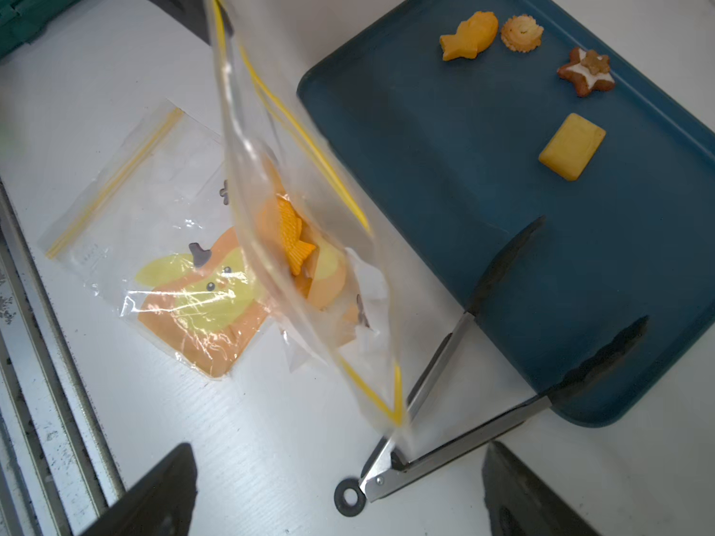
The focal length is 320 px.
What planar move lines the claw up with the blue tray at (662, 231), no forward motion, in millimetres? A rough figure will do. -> 277 to the right, then 1 up
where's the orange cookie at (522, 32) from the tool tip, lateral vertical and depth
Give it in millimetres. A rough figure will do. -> 184 to the right, then 151 up, then 325 forward
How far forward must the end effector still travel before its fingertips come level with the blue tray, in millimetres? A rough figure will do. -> 201
